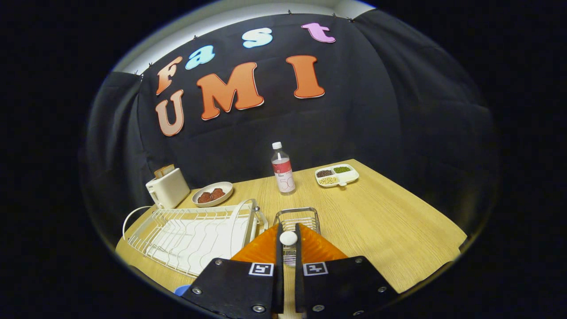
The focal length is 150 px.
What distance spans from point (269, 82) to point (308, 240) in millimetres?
727

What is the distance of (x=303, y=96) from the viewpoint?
0.622m

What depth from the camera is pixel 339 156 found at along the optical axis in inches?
28.78

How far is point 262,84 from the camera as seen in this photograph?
59.2 cm

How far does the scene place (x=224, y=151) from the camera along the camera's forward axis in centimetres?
70.2

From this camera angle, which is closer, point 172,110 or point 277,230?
point 277,230

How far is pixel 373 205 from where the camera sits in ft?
1.014

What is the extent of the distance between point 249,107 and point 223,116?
143 mm

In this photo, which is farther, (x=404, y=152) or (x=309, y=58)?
(x=404, y=152)

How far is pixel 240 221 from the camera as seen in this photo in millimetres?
355

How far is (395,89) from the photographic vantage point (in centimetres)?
53.1

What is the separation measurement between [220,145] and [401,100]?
104.0 centimetres

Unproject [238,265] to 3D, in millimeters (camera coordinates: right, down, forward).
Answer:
(-30, 69, 64)

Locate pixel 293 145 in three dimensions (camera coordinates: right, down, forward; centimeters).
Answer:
(2.5, -11.1, 70.1)

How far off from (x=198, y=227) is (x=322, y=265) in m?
0.414

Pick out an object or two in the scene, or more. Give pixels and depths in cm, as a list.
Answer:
- white spoon [288,238]: 10.7 cm

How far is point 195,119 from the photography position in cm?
63.4

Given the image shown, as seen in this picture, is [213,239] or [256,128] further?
[256,128]
